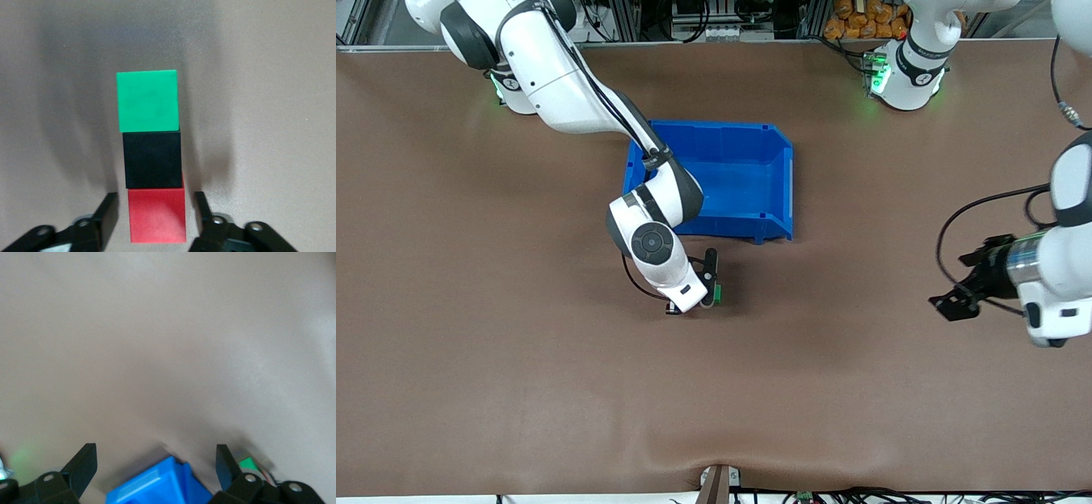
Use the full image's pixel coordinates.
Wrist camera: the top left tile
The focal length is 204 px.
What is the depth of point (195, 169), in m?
0.152
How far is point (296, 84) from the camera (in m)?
0.145
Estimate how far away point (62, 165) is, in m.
0.157
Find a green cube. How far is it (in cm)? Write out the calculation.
Position in the image: (147, 101)
Endpoints: (146, 71), (149, 131)
Apparent span = sqrt((149 - 146)^2 + (131 - 71)^2) = 60 px
True span ≈ 3.2 cm
Depth = focal length * true span / apparent span = 204 * 3.2 / 60 = 10.9 cm
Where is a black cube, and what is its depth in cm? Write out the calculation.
Position in the image: (152, 159)
Endpoints: (124, 161), (181, 159)
Apparent span = sqrt((181 - 124)^2 + (161 - 159)^2) = 57 px
True span ≈ 3.2 cm
Depth = focal length * true span / apparent span = 204 * 3.2 / 57 = 11.5 cm
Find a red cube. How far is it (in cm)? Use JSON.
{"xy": [157, 215], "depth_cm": 11.7}
